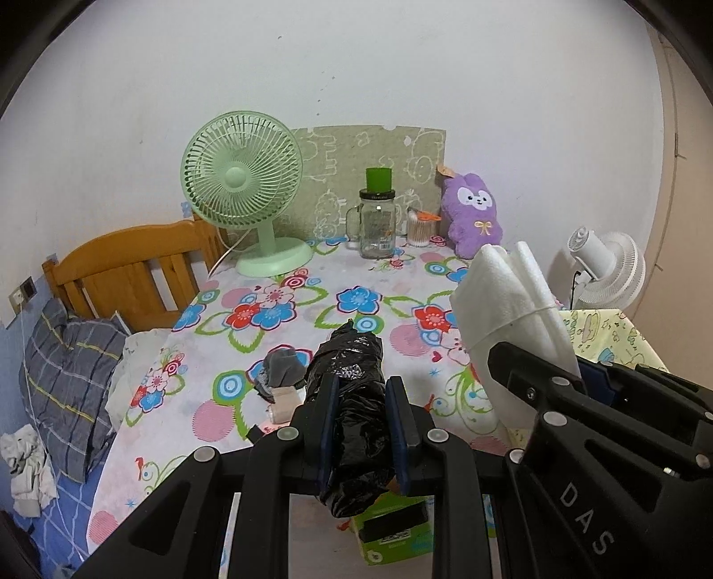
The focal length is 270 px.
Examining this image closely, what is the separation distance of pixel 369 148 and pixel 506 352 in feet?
1.976

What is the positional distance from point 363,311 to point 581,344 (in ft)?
1.037

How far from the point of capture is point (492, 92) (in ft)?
1.505

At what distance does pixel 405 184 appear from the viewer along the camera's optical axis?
611 mm

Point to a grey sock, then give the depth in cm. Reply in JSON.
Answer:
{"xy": [281, 368], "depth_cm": 26.8}

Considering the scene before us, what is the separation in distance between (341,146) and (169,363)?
558 millimetres

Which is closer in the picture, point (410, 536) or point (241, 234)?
point (410, 536)

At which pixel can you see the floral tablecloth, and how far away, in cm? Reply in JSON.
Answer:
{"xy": [312, 312], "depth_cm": 42.0}

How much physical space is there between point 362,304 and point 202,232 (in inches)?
18.23

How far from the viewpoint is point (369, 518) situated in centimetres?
15.3

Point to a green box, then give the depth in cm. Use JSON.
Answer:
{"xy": [392, 530], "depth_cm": 14.7}

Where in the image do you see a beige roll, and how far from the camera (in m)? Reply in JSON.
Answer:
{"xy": [285, 403], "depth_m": 0.248}

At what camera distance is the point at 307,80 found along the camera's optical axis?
0.443 m

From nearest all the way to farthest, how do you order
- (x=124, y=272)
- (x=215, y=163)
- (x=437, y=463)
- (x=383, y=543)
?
(x=437, y=463)
(x=383, y=543)
(x=215, y=163)
(x=124, y=272)

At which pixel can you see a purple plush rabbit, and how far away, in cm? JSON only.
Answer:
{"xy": [475, 214], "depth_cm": 53.9}

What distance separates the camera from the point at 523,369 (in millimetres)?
91

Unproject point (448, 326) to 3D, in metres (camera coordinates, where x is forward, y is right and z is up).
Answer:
(0.381, 0.129, -0.022)

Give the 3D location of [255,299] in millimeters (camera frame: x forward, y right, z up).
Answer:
(454, -181, 20)

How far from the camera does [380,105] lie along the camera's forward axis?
49.4 cm

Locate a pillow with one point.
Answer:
(67, 379)

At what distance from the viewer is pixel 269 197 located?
0.408 m

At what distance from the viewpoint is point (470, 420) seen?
0.255 meters

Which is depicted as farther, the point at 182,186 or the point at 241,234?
the point at 241,234
